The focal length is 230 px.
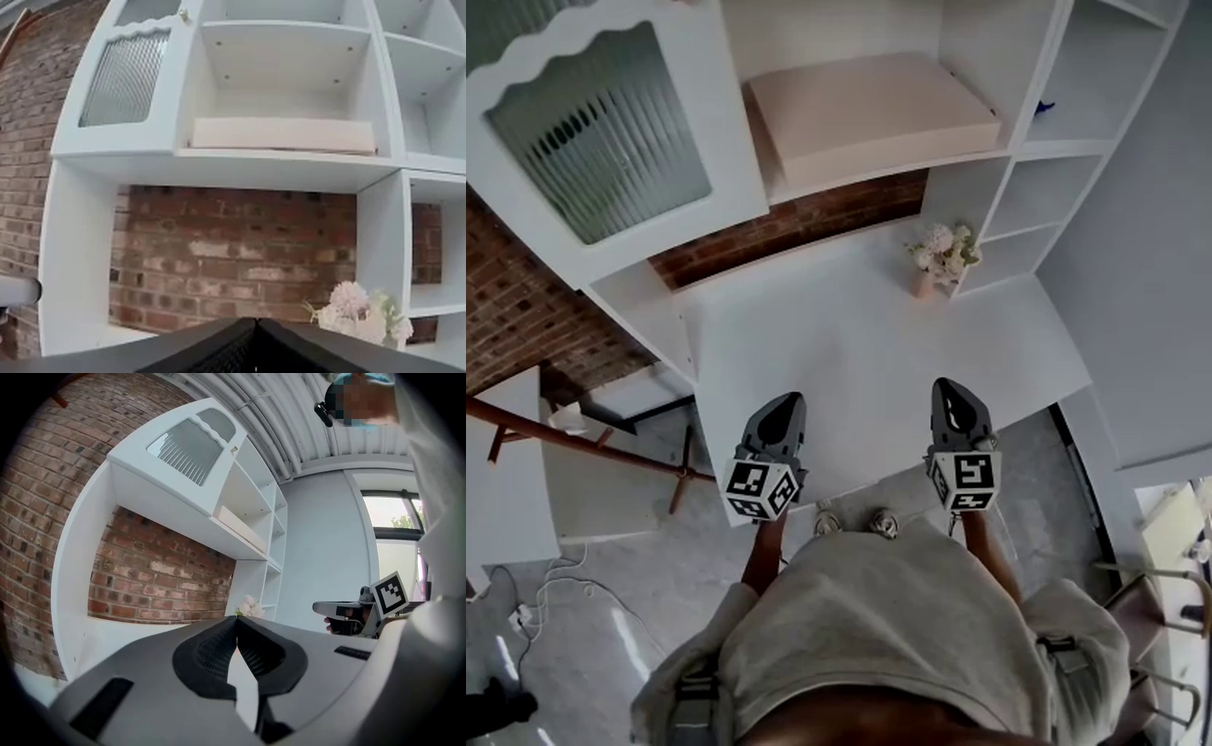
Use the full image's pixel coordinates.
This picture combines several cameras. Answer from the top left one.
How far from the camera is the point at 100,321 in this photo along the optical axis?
55.7 centimetres

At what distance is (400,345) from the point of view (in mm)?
250

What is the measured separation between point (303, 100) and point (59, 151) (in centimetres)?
64.6

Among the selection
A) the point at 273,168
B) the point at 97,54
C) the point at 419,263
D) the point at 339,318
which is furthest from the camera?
the point at 419,263

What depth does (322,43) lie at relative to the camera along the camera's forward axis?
0.48 m

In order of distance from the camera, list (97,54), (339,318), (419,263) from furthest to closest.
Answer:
(419,263)
(97,54)
(339,318)

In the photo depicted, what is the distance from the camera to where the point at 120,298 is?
2.208ft

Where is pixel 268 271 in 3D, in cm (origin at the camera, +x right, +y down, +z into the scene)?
(9.9, 24.2, 62.9)

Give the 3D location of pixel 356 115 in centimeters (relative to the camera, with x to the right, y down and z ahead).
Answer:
(30.6, -18.5, 53.2)

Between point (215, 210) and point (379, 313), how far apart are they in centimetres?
50.8

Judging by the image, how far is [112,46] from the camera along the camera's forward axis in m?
0.50

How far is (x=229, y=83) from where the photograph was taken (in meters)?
0.68

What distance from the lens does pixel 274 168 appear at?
0.44 m

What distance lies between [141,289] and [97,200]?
0.30 m

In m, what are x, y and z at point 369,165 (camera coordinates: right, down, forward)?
(0.235, -0.041, 0.361)

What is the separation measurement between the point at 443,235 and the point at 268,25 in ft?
2.28

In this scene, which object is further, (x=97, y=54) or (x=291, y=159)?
(x=97, y=54)

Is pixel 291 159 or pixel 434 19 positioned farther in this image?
pixel 434 19

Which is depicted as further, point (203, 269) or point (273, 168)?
point (203, 269)

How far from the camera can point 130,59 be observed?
0.48 metres

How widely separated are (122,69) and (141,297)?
0.63 m

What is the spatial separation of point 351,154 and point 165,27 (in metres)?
0.48

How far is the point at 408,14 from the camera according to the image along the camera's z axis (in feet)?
1.82
